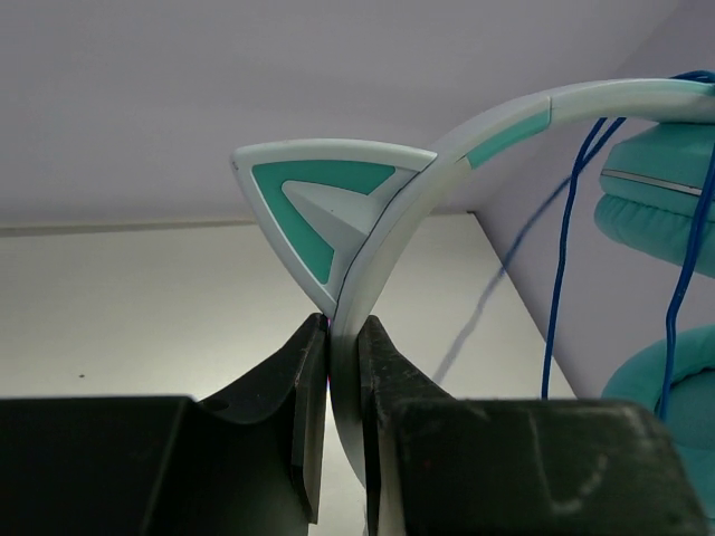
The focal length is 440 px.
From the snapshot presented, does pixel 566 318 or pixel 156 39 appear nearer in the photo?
pixel 156 39

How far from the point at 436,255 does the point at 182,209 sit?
49.7cm

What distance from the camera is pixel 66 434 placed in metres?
0.032

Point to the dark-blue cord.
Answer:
[559,279]

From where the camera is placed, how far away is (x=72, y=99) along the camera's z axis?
477 mm

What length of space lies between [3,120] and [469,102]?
624mm

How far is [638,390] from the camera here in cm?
16.5

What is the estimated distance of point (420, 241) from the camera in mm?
915

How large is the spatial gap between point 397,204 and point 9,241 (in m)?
0.661

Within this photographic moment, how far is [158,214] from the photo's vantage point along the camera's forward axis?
685mm

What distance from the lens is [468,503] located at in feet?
0.096

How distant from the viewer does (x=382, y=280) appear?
0.403ft

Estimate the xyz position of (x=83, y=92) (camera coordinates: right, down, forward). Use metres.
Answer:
(-0.304, -0.200, 0.474)

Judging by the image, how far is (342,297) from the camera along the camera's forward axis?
12.1 centimetres

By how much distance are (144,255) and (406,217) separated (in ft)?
2.048

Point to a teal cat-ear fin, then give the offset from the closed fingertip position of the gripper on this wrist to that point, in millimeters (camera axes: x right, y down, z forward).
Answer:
[318,195], offset (-5, -37, -35)

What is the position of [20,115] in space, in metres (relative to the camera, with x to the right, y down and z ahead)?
(-0.371, -0.173, 0.472)

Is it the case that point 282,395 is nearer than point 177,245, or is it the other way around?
point 282,395
